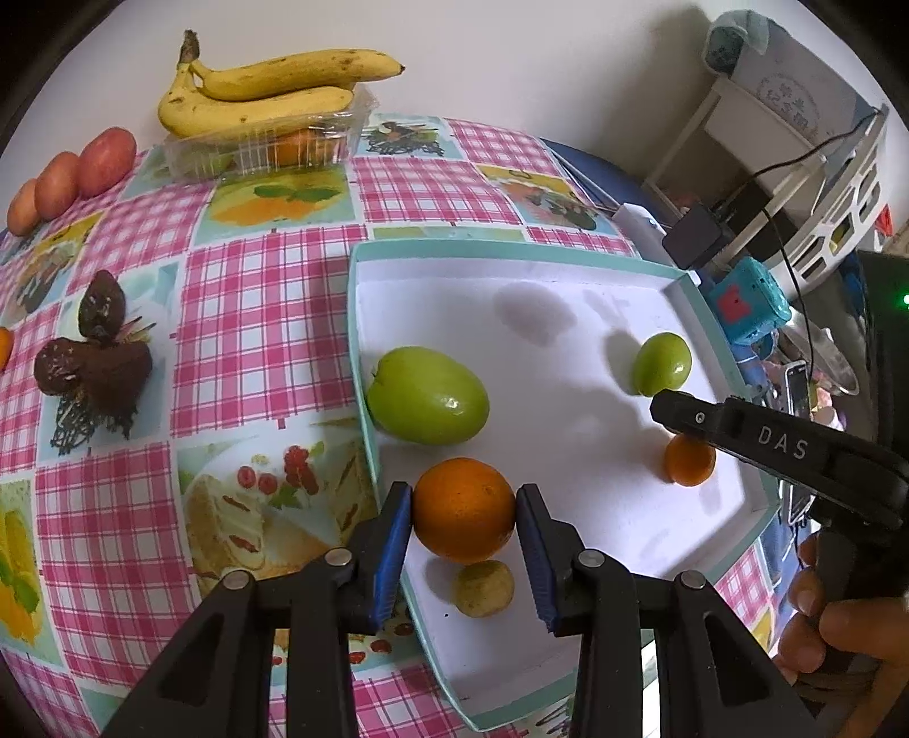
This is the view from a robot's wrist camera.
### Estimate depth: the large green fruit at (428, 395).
~5.2 inches

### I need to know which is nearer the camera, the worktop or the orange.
the orange

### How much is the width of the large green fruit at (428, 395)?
~1.9 inches

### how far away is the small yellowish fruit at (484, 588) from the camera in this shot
~4.8 inches

